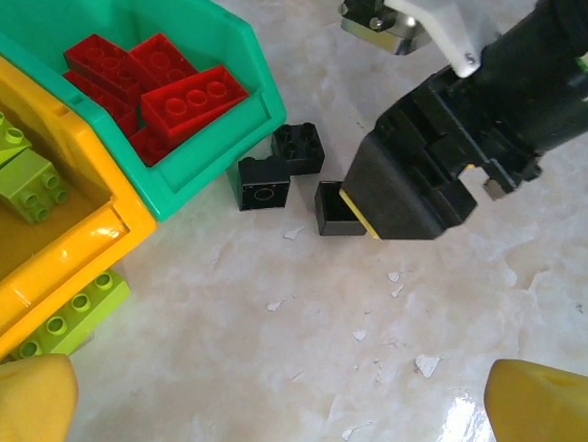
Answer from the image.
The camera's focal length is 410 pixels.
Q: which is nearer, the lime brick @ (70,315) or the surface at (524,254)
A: The lime brick @ (70,315), by the look of it.
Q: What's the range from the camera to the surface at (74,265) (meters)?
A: Around 0.207 meters.
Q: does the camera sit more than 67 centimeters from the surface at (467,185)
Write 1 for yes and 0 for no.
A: 0
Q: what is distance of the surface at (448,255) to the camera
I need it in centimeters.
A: It's about 28.6 centimeters away.
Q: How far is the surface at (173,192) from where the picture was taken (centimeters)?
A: Approximately 23.8 centimeters.
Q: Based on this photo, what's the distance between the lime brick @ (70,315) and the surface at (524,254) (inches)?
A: My estimate is 11.6 inches.
